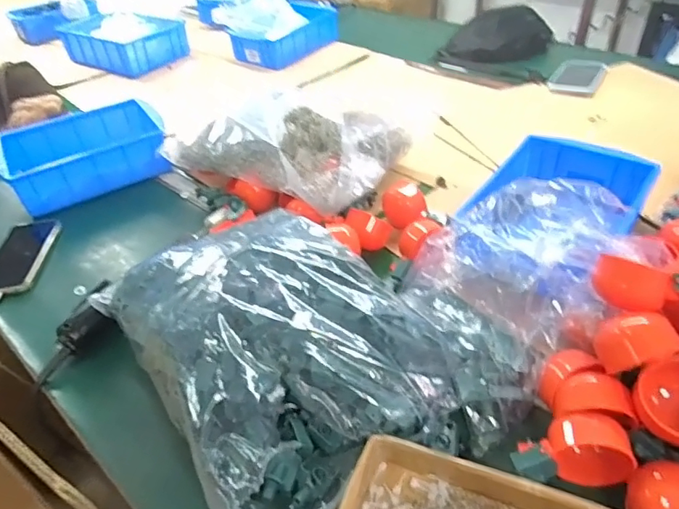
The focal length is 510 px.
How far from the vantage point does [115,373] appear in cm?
54.9

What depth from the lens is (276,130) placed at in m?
0.736

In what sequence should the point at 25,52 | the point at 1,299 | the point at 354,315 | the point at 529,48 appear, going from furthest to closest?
1. the point at 25,52
2. the point at 529,48
3. the point at 1,299
4. the point at 354,315

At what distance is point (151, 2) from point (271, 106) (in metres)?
1.374

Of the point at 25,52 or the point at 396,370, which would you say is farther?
the point at 25,52

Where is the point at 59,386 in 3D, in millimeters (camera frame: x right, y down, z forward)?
(-300, 142, 545)

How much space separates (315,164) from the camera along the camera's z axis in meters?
0.709

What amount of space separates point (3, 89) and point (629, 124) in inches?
46.20

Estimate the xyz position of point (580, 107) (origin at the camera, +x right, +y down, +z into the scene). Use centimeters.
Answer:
(44.5, -27.1, 93.0)

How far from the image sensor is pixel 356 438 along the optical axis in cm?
44.5

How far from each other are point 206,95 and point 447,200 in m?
0.742

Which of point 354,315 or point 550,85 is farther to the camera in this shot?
point 550,85

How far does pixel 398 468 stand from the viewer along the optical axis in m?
0.434

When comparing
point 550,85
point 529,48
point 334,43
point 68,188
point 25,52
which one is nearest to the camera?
point 68,188

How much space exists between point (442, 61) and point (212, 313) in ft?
3.003

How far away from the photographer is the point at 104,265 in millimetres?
698

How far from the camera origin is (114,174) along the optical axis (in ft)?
2.654

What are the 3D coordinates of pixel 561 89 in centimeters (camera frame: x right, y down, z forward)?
(43.2, -32.2, 98.1)

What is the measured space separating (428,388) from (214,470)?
0.199 m

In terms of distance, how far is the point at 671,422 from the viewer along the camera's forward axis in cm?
41.2

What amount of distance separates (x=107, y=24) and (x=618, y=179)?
1296mm

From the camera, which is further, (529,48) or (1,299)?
(529,48)

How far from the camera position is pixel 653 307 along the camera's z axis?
0.423 meters
